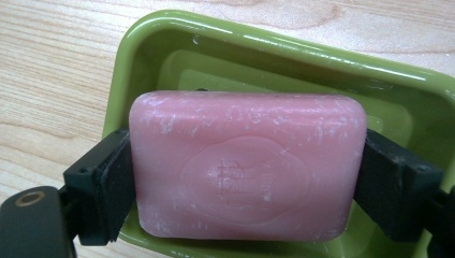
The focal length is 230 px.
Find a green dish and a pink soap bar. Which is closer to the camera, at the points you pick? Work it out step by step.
Green dish: pixel (187, 51), depth ≈ 10.6 cm
Pink soap bar: pixel (247, 158), depth ≈ 7.1 cm
Comparison: 7.1 < 10.6
Answer: pink soap bar
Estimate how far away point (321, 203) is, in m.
0.075
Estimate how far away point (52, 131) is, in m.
0.130
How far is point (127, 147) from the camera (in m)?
0.074
